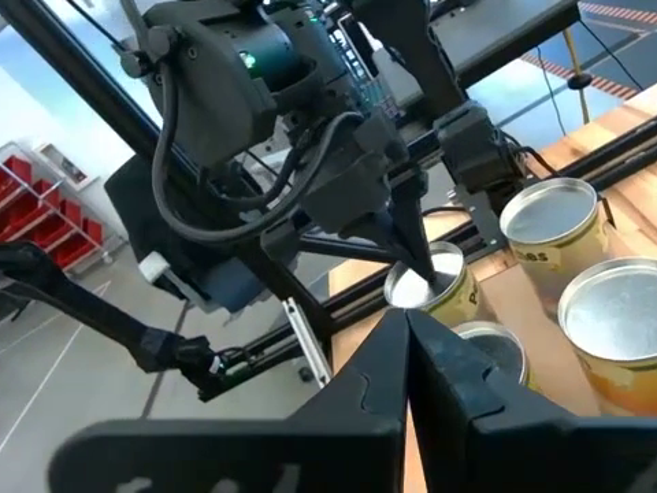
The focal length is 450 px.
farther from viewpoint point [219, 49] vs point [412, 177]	Point [412, 177].
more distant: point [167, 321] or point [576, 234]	Point [167, 321].
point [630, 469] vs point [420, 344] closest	Point [630, 469].
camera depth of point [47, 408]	3591 millimetres.
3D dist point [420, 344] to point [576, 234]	252 millimetres.
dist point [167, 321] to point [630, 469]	3590 millimetres.
